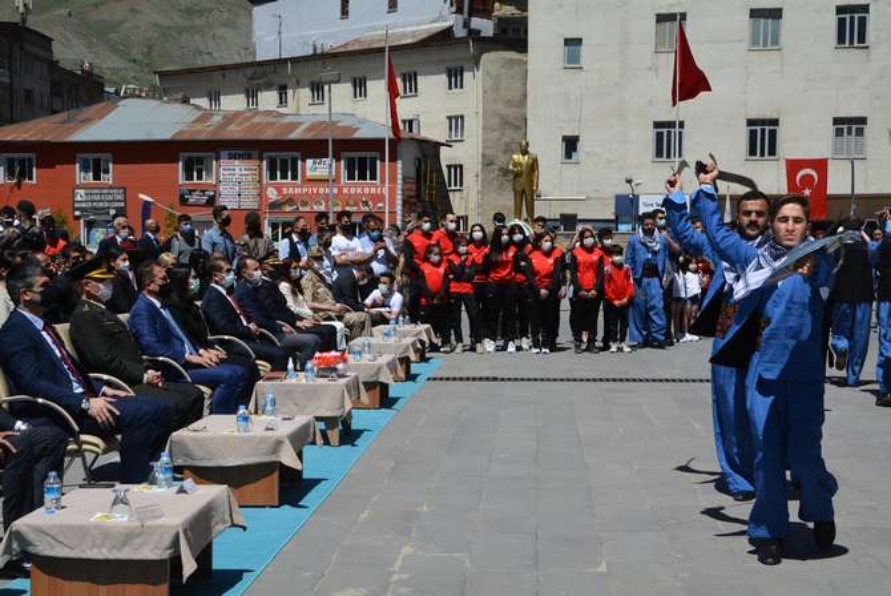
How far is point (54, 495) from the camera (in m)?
6.281
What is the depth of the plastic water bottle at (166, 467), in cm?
681.2
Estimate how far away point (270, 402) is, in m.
9.961
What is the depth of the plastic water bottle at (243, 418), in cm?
883.6
